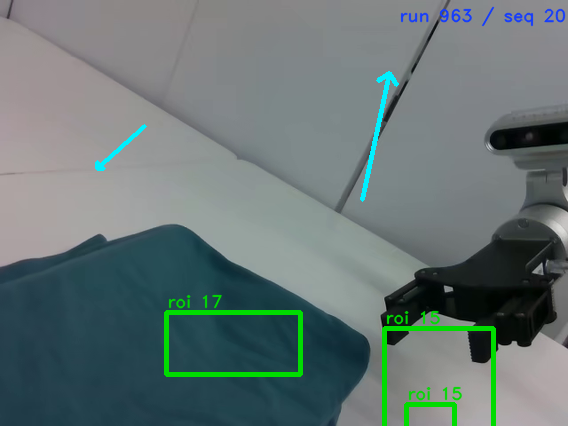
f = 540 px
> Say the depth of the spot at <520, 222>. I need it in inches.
17.0 inches
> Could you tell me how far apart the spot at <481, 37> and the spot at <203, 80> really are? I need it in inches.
17.4 inches
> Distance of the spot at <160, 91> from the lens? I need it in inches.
38.0 inches
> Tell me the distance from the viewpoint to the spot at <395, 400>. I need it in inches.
17.2 inches
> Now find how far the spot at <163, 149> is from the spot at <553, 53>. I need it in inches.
21.2 inches
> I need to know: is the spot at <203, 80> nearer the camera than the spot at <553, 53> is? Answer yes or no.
No
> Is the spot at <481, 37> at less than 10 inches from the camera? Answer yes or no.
No
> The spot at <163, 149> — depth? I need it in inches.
30.1 inches
